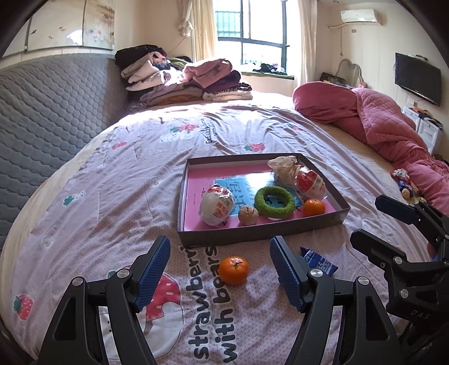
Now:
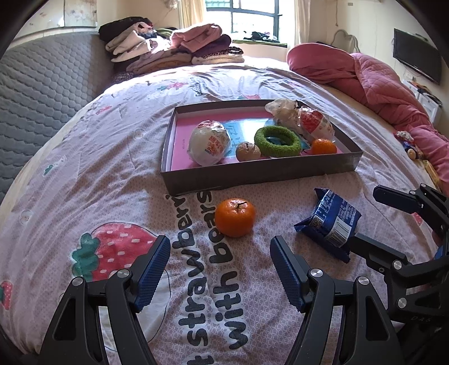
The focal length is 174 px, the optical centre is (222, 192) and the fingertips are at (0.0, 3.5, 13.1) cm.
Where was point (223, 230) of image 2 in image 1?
[224, 279]
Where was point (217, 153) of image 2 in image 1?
[222, 216]
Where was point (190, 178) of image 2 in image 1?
[200, 236]
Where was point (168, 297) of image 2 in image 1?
[181, 324]
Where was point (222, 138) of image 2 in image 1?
[227, 203]
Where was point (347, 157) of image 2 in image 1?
[335, 215]
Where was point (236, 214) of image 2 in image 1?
[234, 270]
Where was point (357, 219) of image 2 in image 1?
[332, 272]
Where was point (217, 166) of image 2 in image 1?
[222, 229]
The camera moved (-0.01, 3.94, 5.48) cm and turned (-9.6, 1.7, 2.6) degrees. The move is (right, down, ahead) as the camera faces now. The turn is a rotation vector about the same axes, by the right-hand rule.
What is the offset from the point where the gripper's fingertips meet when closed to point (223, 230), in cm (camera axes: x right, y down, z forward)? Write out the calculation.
Match in image 1: (224, 279)
Lens distortion: too large to triangulate
Estimated depth ≈ 15.4 cm
Right of the camera = (x - centre x) * depth / focal length = (223 - 222) * 15.4 / 174 = 0.1 cm
Down from the camera = (y - centre y) * depth / focal length = (230 - 192) * 15.4 / 174 = 3.4 cm
From the fingertips = (right, down, depth) - fingertips = (0.1, 3.4, 15.4) - (0.0, 3.5, 13.1) = (0.1, -0.1, 2.3) cm
Between the fingers? no
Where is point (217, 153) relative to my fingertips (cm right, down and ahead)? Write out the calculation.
Match in image 1: (222, 216)
Lens distortion: small
With the camera's turn undone = (222, 216) rotated by (9.6, -1.7, -2.6) degrees = (217, 187)
Disparity in y = 187 - 153 = 34 px
Pixels from centre = 187 - 192 = -5 px
Depth = (focal length * move down - pixels from centre * move ahead) / disparity = (174 * 3.94 - (-5) * 5.48) / 34 = (685.56 - (-27.4)) / 34 = 712.96 / 34 = 21.0 cm
Right of the camera = (x - centre x) * depth / focal length = (217 - 222) * 21.0 / 174 = -0.6 cm
Down from the camera = (y - centre y) * depth / focal length = (153 - 192) * 21.0 / 174 = -4.7 cm
From the fingertips = (right, down, depth) - fingertips = (-0.6, -4.7, 21.0) - (0.0, 3.5, 13.1) = (-0.6, -8.2, 7.9) cm
Between the fingers? no
